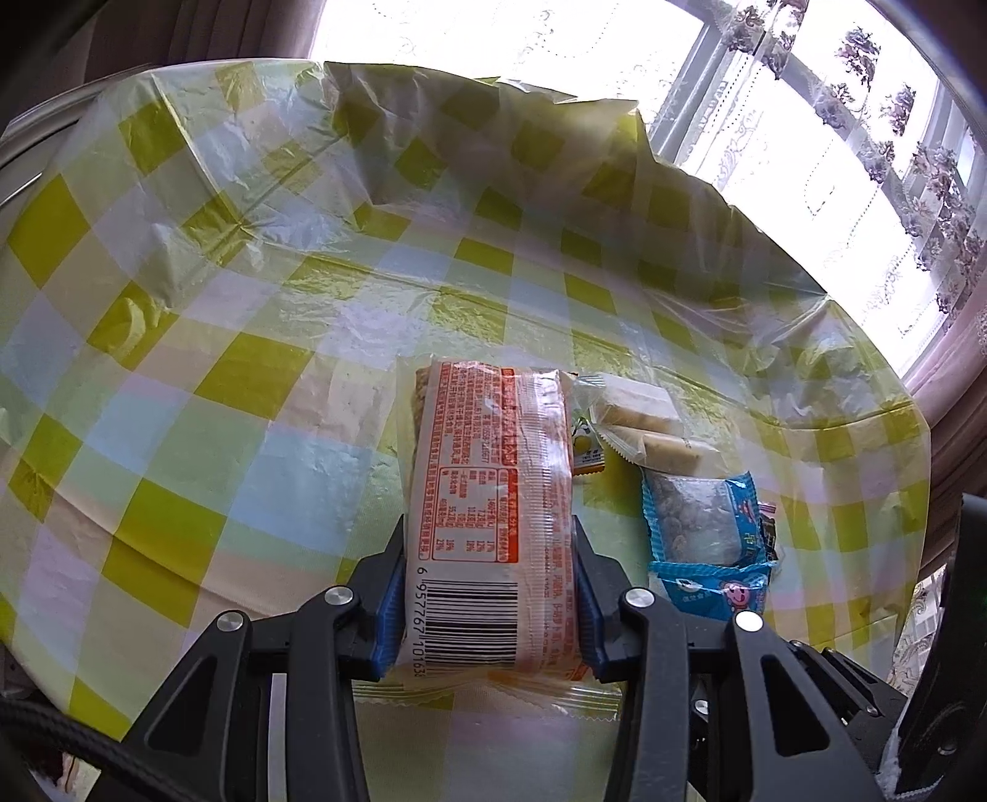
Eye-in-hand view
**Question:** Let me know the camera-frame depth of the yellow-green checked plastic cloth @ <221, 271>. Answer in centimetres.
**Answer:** Approx. 21.7 cm

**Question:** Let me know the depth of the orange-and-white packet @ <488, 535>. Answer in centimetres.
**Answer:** Approx. 9.2 cm

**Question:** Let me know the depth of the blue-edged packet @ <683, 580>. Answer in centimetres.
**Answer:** Approx. 14.5 cm

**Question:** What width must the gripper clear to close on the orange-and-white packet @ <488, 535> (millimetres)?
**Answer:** Approx. 43 mm

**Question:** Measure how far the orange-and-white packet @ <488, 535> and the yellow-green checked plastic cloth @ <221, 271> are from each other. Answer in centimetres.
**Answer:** Approx. 27.6 cm

